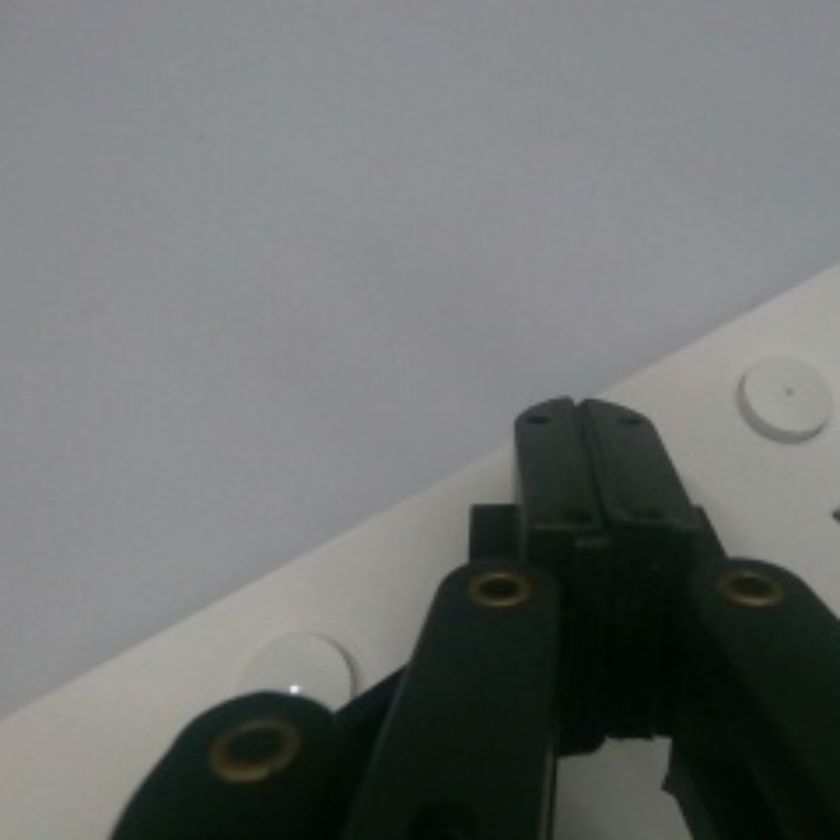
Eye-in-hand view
> For a 1 inch opening, is the round button located at x=785, y=400 narrow enough?
Options: No | Yes
Yes
> please estimate depth for the round button located at x=785, y=400
Options: 8.1 inches | 4.5 inches
4.5 inches
